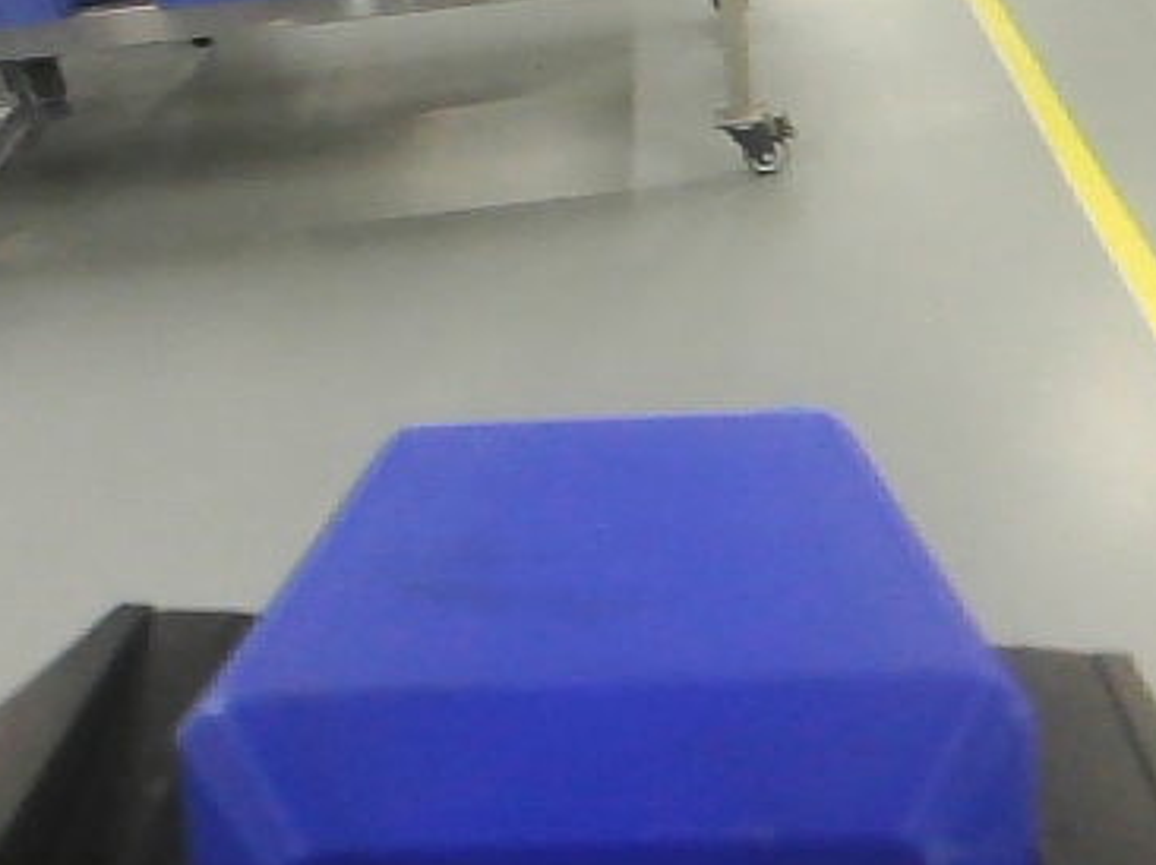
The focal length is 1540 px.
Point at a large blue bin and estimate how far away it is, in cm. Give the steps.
Position in the image: (611, 771)
Edge pixels: (191, 822), (1031, 822)
Apparent size = 1031 - 191 = 840 px
Real size ≈ 4.3 cm
Depth = focal length * real size / apparent size = 1540 * 4.3 / 840 = 7.9 cm
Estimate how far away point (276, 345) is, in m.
2.173
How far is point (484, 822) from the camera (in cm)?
7.5
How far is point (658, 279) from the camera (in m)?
2.184
